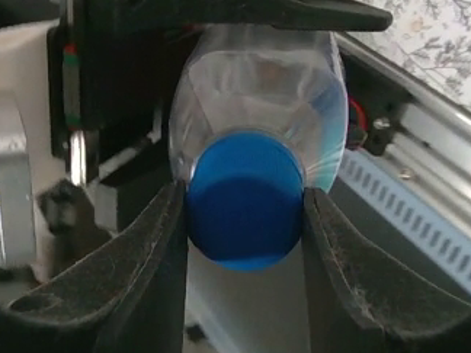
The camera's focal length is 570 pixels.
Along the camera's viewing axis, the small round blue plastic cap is 13.5 centimetres out.
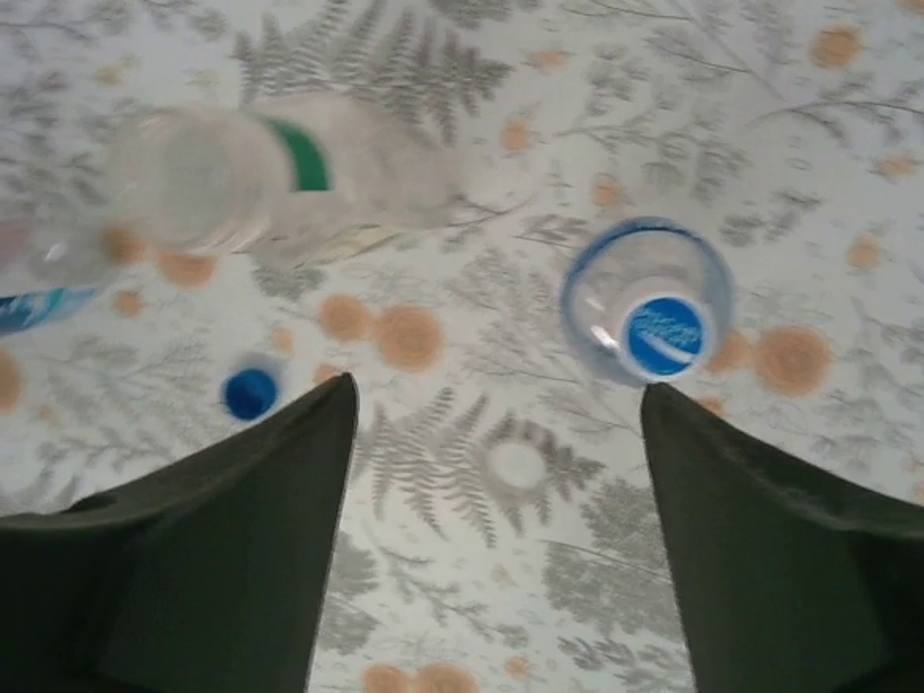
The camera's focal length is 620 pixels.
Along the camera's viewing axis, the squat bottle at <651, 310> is 18.7 centimetres out.
